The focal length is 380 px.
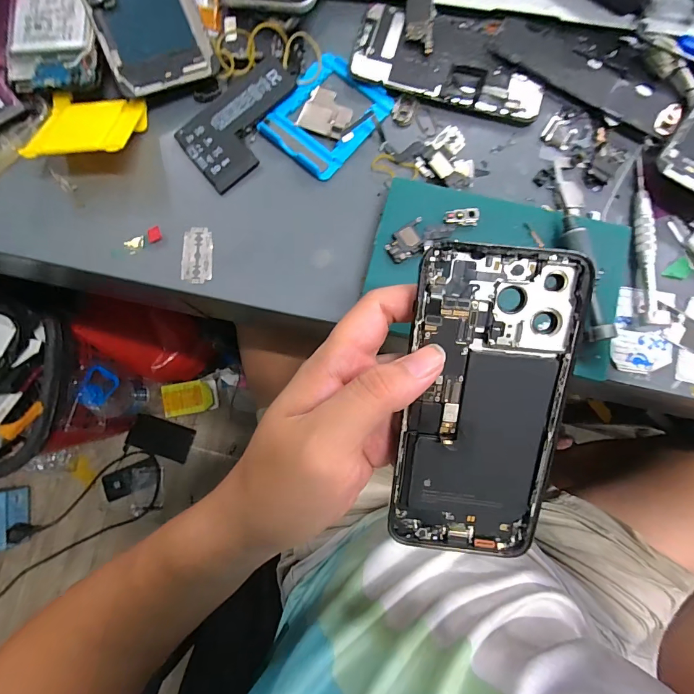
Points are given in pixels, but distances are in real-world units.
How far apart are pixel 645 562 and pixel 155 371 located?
3.018 ft

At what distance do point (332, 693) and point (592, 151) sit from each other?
39.0 cm

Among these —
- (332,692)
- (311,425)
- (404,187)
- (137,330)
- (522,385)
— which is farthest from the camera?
(137,330)

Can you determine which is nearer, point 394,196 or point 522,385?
point 522,385

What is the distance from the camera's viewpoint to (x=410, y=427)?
19.1 cm

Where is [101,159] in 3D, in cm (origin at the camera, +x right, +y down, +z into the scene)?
(-18.7, -14.2, 29.3)

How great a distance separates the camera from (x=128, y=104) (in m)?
0.29

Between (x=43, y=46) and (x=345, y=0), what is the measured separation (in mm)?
225

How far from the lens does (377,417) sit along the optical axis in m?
0.16

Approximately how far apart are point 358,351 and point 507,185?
0.20 m

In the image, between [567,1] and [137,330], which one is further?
[137,330]

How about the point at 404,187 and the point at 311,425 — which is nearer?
the point at 311,425

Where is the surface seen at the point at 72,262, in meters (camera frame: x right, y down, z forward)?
(-0.199, -0.060, 0.278)

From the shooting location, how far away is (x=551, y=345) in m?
0.18

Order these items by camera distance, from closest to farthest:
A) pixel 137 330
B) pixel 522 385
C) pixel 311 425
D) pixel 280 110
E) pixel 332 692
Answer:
pixel 311 425 → pixel 522 385 → pixel 332 692 → pixel 280 110 → pixel 137 330

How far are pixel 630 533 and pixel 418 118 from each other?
1.715 ft

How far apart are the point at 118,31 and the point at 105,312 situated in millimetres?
601

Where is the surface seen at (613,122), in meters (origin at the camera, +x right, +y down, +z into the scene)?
(0.195, -0.164, 0.277)

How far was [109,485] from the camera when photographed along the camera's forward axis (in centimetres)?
95.7

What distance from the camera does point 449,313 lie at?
0.580 feet

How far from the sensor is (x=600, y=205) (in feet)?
0.90

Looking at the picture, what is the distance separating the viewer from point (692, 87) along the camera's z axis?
0.889 feet

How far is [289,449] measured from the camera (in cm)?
15.3
